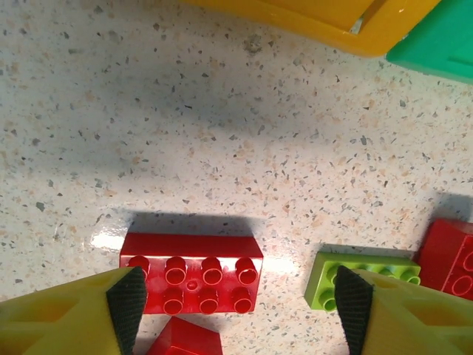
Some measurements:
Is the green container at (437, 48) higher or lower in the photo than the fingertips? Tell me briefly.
In the photo, the green container at (437, 48) appears higher than the fingertips.
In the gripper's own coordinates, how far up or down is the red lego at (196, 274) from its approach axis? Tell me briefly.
Move 0.025 m down.
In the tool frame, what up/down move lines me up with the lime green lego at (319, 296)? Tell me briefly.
Go 0.058 m down.
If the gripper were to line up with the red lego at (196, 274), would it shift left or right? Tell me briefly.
Left for the red lego at (196, 274).
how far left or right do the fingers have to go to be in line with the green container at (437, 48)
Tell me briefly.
It's 0.066 m right.
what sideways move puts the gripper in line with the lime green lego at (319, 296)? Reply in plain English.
0.044 m right to line up with the lime green lego at (319, 296).
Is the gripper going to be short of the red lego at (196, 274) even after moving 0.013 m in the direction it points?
Yes.
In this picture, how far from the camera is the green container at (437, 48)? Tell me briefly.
That's 0.096 m.
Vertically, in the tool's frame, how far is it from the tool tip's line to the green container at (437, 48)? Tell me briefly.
Looks like 0.068 m up.
